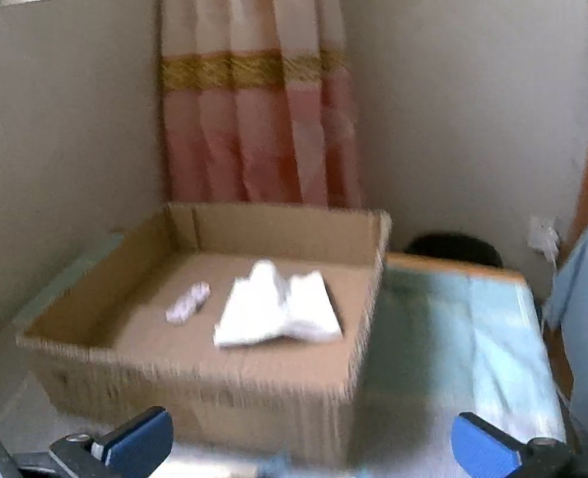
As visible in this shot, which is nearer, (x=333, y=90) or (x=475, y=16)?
(x=333, y=90)

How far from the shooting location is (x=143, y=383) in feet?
0.843

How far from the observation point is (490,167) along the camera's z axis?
107.0 cm

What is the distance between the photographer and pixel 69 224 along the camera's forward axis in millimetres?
565

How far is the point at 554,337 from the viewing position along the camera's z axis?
0.956m

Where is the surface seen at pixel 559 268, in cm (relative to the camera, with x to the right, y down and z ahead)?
(71.9, 5.5, 102.5)

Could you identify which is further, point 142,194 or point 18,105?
point 142,194

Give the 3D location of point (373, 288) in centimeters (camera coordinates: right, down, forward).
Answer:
(5.8, 3.6, 31.2)

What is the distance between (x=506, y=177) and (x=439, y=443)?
3.214ft

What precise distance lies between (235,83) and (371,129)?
483 mm

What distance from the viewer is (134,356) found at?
34.7 centimetres

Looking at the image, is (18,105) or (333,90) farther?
(333,90)

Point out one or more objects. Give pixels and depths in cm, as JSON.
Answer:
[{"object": "box", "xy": [211, 386], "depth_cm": 24.0}, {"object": "white cloth", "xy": [276, 312], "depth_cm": 35.8}]

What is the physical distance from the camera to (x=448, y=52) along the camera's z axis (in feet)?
3.184

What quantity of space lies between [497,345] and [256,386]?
24.1 centimetres

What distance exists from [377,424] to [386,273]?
19.7 cm

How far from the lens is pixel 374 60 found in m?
1.027

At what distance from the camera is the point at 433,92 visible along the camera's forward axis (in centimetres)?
102.5
